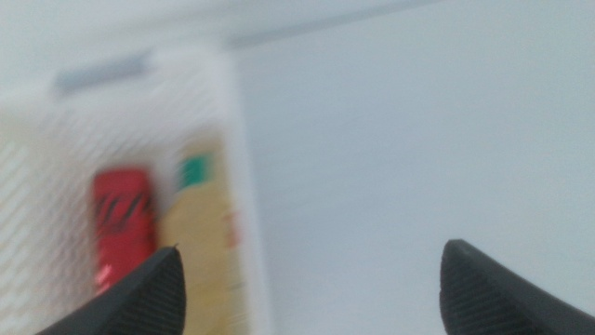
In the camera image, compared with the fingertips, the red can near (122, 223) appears higher.
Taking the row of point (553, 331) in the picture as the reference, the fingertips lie above it.
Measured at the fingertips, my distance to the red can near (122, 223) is 11.4 inches.
